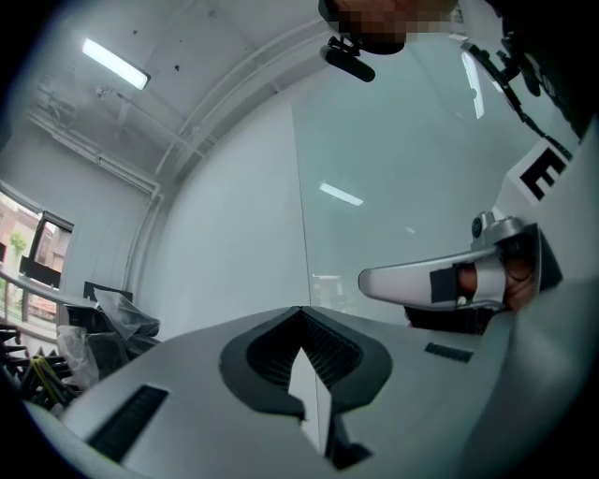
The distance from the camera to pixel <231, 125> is one hundred ninety-three centimetres.
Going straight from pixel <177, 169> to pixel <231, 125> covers one hundred sixty-two centimetres.
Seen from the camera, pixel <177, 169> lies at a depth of two hundred thirty-three centimetres.
